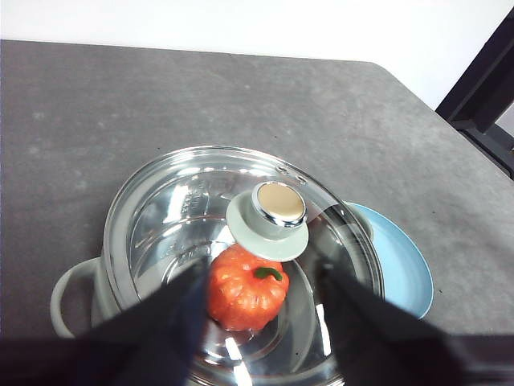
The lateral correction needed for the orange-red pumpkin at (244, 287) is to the left.
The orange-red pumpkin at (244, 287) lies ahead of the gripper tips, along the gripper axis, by 0.155 m.
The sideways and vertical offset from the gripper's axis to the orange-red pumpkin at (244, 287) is 0.016 m to the left and 0.117 m down.
